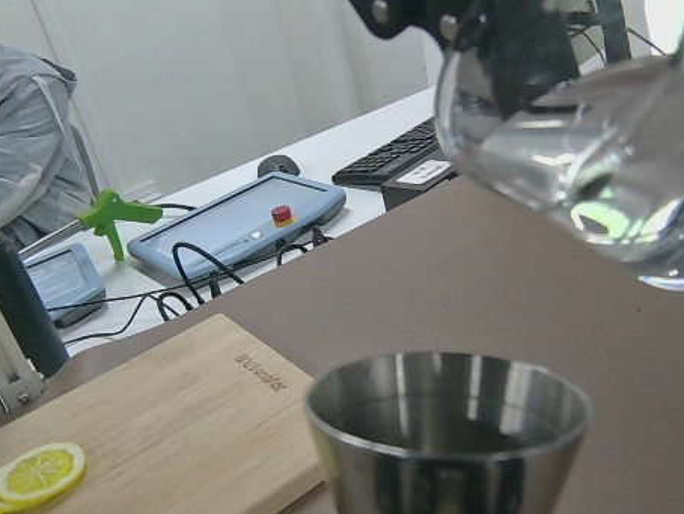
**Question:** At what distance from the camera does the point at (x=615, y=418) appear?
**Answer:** Somewhere near 43.3 cm.

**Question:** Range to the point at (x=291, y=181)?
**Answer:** That's 119.9 cm.

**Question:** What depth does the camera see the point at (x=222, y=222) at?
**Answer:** Approximately 111.1 cm.

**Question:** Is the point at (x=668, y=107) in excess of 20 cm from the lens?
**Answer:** Nope.

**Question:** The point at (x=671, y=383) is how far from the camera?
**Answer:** I'd estimate 44.8 cm.

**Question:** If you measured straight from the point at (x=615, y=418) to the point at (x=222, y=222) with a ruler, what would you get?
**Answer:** My estimate is 78.4 cm.

